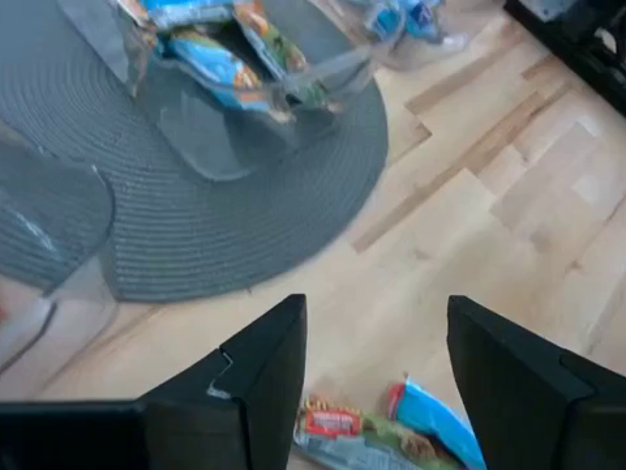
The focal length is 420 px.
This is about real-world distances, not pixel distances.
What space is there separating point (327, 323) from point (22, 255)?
0.634ft

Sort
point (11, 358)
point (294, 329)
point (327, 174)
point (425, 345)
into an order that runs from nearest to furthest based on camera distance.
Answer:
point (294, 329) < point (11, 358) < point (425, 345) < point (327, 174)

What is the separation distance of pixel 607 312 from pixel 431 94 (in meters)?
0.270

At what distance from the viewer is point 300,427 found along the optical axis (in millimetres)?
235

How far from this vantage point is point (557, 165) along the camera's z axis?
0.442m

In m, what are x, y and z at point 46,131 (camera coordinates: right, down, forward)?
(-0.183, -0.071, 0.301)

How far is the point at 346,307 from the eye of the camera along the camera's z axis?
0.302 metres

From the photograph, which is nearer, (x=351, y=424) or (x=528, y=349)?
(x=528, y=349)

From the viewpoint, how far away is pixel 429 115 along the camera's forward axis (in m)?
0.418

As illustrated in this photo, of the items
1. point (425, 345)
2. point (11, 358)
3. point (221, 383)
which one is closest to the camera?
point (221, 383)

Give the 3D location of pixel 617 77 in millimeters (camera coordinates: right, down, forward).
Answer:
(400, -206, 527)

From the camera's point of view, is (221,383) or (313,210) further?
(313,210)

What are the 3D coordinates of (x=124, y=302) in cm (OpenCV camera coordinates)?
(-11.5, 4.1, 26.5)

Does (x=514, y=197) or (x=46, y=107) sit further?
(x=514, y=197)

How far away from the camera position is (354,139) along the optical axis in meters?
0.375

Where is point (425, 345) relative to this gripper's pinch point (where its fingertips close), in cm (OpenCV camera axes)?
(6.6, 6.1, 19.7)

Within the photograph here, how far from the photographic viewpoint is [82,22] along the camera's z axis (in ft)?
1.148

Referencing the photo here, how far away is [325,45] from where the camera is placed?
421mm

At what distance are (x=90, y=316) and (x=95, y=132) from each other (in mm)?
135

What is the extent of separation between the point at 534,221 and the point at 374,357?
221 millimetres

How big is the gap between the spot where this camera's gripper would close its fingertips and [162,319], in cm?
19.5

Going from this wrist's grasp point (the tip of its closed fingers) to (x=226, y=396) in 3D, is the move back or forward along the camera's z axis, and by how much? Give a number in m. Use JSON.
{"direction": "back", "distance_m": 0.049}

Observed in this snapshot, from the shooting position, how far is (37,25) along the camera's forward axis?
33.8 centimetres

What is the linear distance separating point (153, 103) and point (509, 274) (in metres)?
0.324

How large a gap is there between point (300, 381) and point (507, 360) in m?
0.045

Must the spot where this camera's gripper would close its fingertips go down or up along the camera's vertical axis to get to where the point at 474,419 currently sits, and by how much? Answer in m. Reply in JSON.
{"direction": "down", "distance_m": 0.019}

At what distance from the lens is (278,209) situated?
323 millimetres
